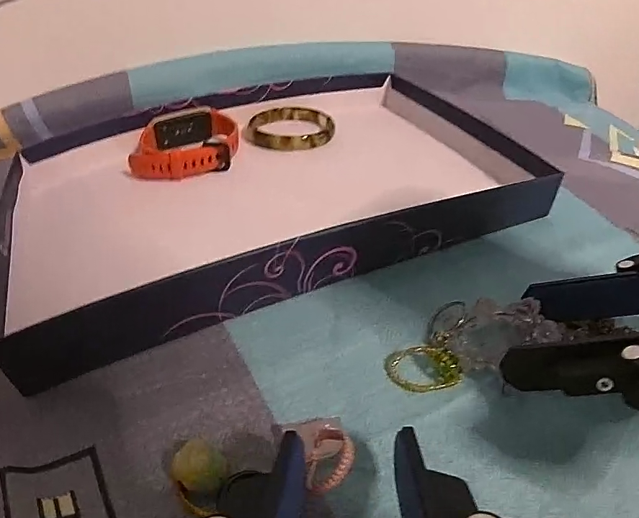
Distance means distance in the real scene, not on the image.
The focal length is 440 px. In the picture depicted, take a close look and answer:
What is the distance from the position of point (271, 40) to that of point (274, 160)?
0.569 feet

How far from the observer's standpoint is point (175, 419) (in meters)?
0.139

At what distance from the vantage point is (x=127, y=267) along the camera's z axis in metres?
0.196

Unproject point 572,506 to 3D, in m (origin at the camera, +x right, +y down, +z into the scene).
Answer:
(0.085, 0.080, 0.113)

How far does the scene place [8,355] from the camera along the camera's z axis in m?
0.126

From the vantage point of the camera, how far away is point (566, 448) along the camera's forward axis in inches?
5.17

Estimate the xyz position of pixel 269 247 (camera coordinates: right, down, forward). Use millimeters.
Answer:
(-18, -4, 162)

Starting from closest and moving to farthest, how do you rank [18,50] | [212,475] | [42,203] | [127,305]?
[212,475], [127,305], [42,203], [18,50]

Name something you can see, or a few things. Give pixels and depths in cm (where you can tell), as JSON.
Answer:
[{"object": "amber bangle", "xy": [291, 130]}, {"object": "orange watch", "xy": [185, 147]}, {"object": "yellow-green bead ring", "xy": [423, 366]}, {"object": "navy tray", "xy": [271, 291], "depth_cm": 17.6}, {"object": "small pink ring", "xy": [333, 452]}, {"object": "clear bead bracelet", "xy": [488, 330]}]

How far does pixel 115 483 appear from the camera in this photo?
118mm

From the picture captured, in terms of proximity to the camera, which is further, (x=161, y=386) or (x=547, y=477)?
(x=161, y=386)

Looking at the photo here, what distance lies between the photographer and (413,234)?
7.82 inches

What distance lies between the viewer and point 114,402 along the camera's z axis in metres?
0.142

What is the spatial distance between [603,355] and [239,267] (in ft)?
0.422

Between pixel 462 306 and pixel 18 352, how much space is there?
0.180m

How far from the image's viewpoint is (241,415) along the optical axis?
5.58 inches

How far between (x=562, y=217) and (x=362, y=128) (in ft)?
0.519

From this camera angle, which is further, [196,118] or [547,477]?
[196,118]
